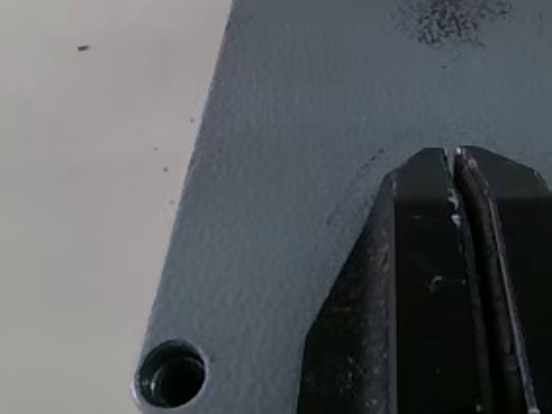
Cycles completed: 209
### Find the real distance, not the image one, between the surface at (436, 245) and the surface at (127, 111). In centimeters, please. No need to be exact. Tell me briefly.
Just about 12 centimetres.

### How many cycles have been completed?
209 cycles

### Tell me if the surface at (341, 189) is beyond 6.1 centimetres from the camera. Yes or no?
yes

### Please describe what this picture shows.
The picture shows a close view of a grey textured surface with a round hole near one corner, beside a pale surface, with black gripper jaws at the lower right.

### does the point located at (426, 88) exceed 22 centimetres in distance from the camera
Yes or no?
no

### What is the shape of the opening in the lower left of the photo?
Round

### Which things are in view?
Grey panel with a hole, pale surface, black gripper jaws

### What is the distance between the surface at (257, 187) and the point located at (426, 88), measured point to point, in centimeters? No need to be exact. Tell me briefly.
~3 centimetres

